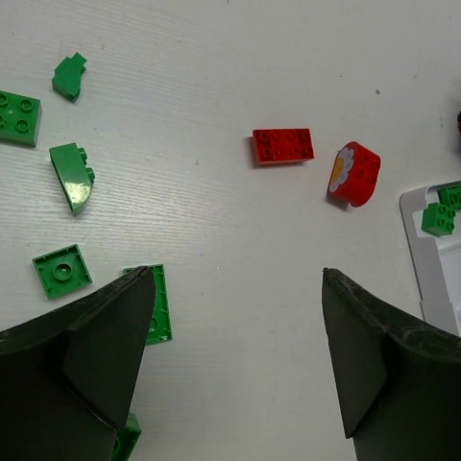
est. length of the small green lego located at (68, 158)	0.045 meters
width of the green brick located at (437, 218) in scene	0.037 meters
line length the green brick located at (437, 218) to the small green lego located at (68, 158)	0.393 meters
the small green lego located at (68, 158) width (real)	0.024 meters
